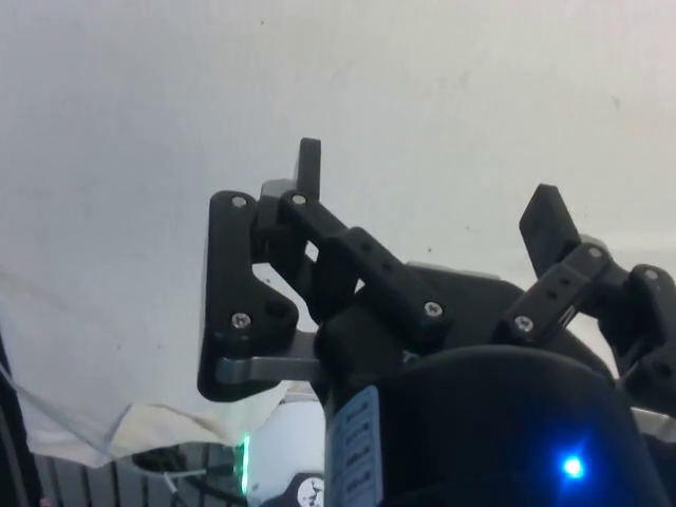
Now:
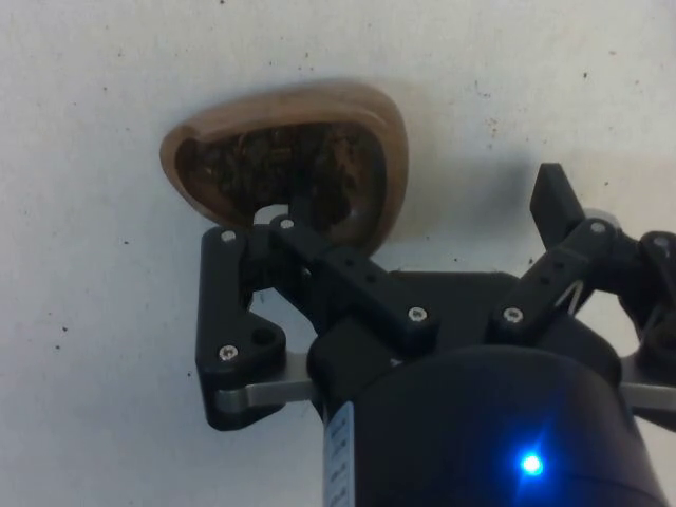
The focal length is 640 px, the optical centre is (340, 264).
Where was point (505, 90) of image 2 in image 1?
out of view
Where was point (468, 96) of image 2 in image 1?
out of view
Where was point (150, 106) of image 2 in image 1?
out of view
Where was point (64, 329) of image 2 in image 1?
out of view
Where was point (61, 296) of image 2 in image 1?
out of view
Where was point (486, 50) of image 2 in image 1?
out of view
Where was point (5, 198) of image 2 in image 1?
out of view
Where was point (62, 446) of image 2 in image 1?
[137, 81]
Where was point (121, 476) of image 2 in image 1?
[175, 121]
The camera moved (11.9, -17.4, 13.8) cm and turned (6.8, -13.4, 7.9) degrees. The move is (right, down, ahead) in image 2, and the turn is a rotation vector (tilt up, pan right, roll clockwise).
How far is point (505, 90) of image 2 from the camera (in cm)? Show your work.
Match in image 1: out of view, so can't triangulate
Depth ≈ 24.1 cm
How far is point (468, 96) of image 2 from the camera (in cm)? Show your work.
Match in image 1: out of view, so can't triangulate
Depth ≈ 24.3 cm
